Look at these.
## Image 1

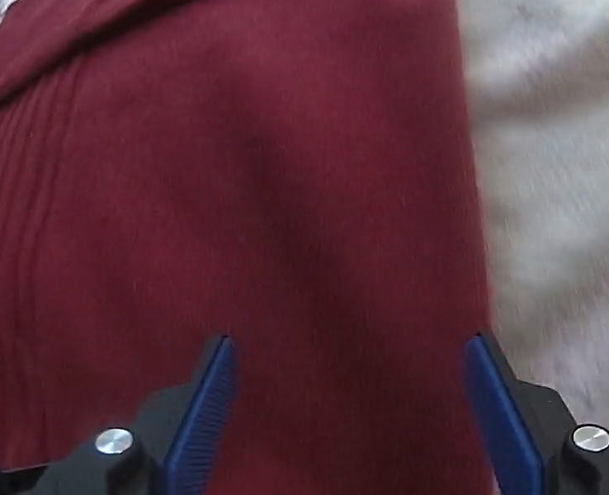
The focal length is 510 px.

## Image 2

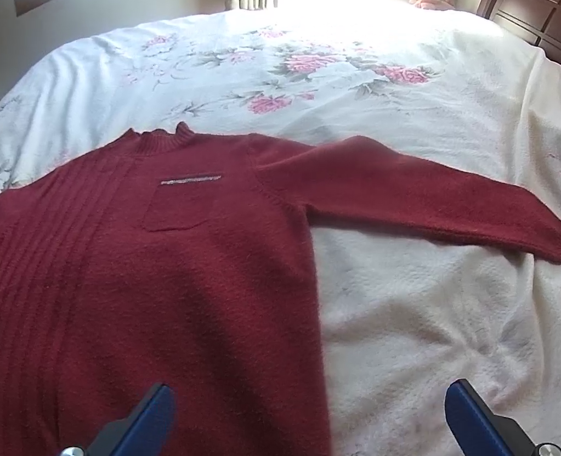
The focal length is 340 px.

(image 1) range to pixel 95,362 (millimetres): 232
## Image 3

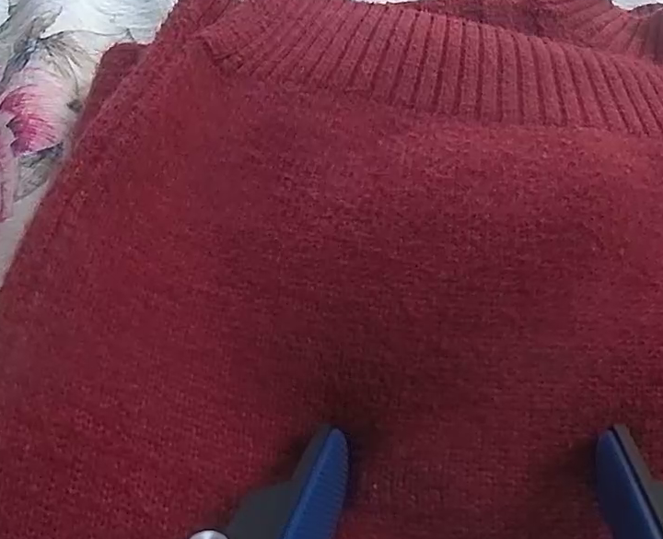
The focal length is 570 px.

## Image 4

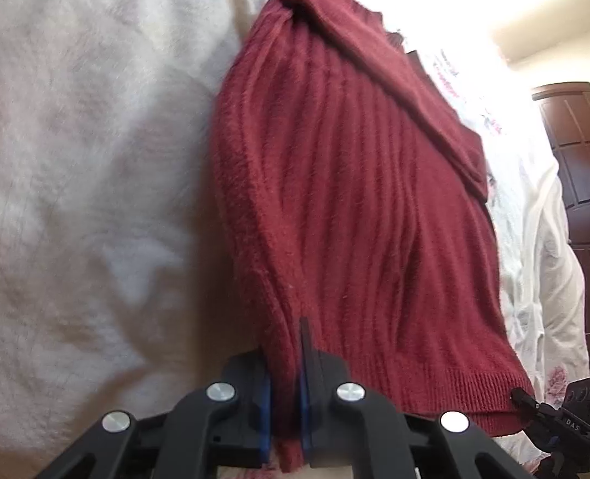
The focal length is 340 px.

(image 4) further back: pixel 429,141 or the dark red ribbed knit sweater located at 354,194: pixel 429,141
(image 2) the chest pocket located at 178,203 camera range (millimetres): 392
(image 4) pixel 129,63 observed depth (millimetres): 153
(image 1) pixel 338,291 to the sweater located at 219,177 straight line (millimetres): 81
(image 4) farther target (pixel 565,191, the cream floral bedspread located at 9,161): pixel 565,191
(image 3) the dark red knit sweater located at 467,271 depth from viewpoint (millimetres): 127
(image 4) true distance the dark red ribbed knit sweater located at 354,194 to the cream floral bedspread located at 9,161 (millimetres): 224
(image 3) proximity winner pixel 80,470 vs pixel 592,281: pixel 80,470
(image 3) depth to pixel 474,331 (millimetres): 120
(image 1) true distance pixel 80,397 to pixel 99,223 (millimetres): 91
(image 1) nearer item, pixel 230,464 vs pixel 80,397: pixel 230,464
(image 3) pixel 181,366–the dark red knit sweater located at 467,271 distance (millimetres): 68
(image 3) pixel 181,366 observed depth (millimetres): 116
